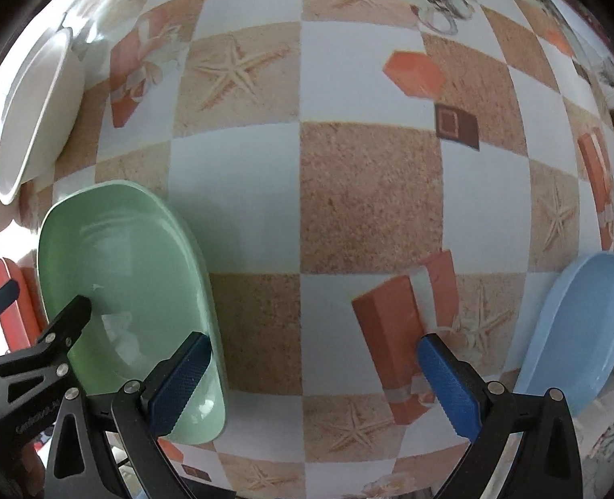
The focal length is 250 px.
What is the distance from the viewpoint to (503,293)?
0.12 metres

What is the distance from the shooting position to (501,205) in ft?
0.39

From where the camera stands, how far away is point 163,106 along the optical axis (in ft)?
0.42

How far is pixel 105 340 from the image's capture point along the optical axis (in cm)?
13.3

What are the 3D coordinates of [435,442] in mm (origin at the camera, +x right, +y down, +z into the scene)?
(105, 156, 138)

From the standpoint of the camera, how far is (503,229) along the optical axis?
0.395 feet

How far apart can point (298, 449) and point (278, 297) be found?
12.7 centimetres

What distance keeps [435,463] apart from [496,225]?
209 mm

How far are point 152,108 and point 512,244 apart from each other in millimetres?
257

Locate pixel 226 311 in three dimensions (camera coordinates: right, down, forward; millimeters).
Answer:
(-47, 36, 139)

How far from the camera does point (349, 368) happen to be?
5.40 inches

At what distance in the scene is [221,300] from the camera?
5.45 inches

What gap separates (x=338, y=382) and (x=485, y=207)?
0.460 feet

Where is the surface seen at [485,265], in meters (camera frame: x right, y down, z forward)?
(0.108, 0.008, 0.124)

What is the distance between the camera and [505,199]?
4.65 inches

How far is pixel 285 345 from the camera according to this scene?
13.9 centimetres
